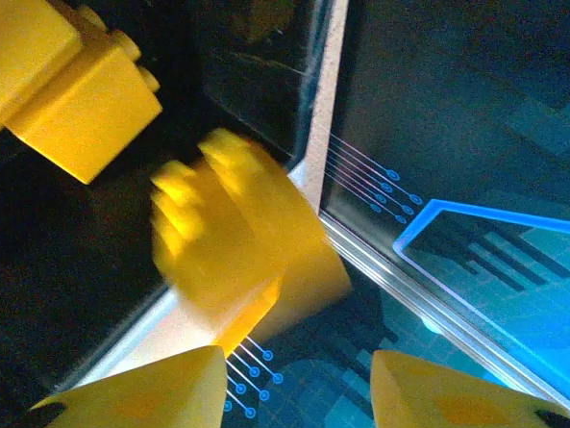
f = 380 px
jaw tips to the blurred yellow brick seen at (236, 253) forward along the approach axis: 31 millimetres
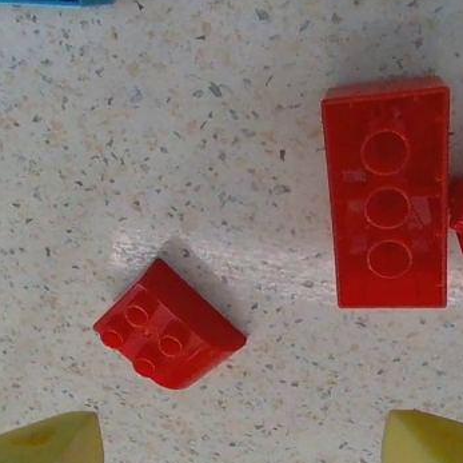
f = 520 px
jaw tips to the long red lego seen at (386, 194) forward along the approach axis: 67 millimetres
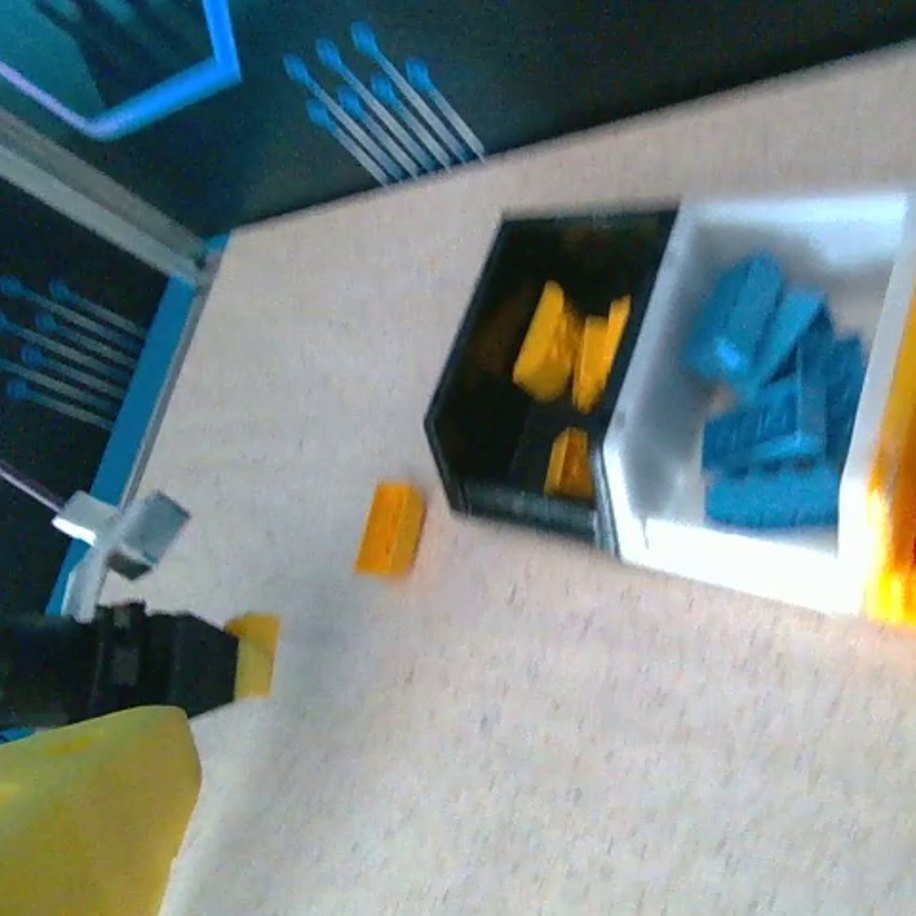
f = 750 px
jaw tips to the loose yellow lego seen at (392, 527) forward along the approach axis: 353 millimetres
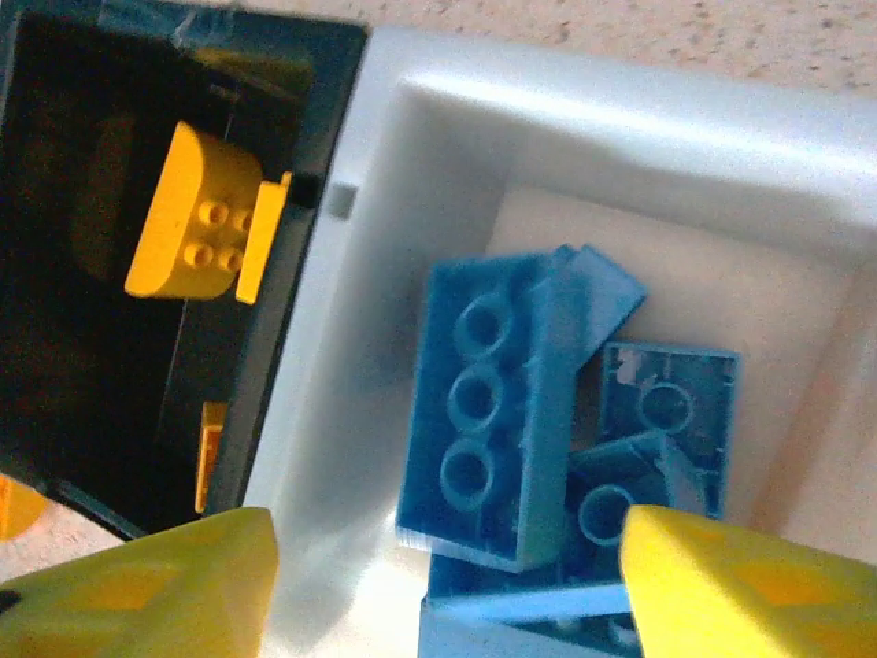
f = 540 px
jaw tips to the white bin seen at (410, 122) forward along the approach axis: 47 millimetres
